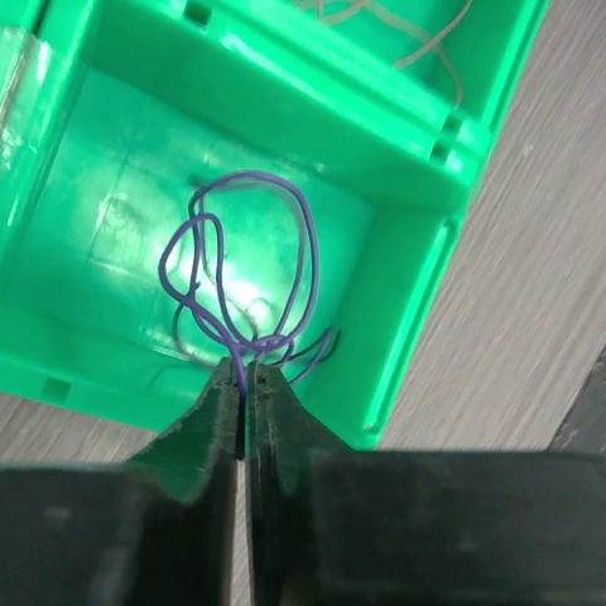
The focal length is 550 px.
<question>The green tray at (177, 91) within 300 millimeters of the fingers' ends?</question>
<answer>Yes</answer>
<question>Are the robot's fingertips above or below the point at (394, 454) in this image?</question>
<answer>Above</answer>
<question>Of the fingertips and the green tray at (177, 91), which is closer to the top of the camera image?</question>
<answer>The green tray at (177, 91)</answer>
